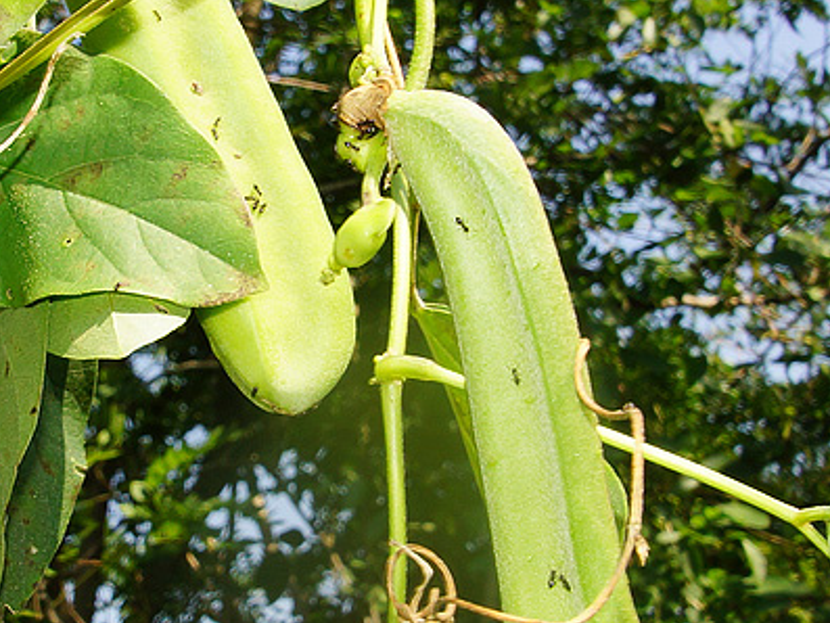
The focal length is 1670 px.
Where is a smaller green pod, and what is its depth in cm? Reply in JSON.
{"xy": [362, 235], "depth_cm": 57.4}
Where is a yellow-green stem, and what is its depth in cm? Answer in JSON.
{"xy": [720, 483], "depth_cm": 57.9}
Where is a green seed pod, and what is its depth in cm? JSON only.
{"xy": [532, 435], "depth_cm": 53.3}
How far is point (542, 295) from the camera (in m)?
0.538
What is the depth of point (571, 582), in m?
0.530
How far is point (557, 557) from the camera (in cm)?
53.0
